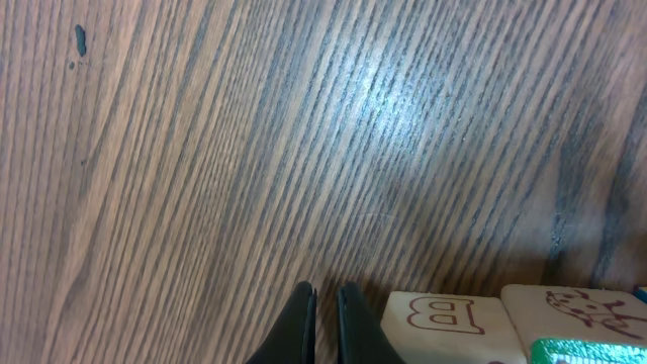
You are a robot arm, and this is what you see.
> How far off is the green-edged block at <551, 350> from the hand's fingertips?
5.5 cm
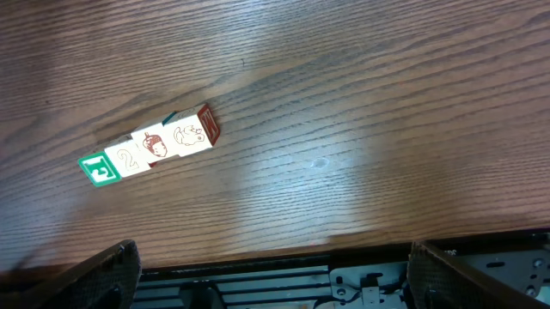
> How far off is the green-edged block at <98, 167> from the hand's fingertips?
21.1 cm
